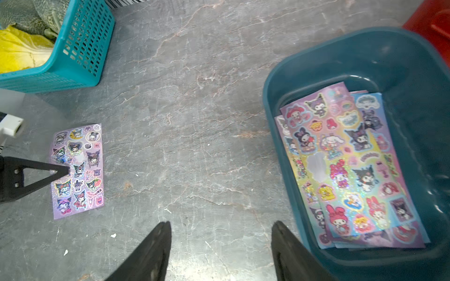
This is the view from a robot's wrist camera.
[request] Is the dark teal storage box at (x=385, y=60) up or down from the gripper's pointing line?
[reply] To aim directly at the dark teal storage box at (x=385, y=60), the end effector must shift, in its own frame, up.
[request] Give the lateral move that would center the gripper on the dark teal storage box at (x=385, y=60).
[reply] The left/right gap between the gripper fingers and the dark teal storage box at (x=385, y=60) measures 18.4 centimetres right.
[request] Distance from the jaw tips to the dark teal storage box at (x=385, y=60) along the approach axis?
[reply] The forward distance from the fingertips along the gripper's axis to the dark teal storage box at (x=385, y=60) is 13.4 centimetres.
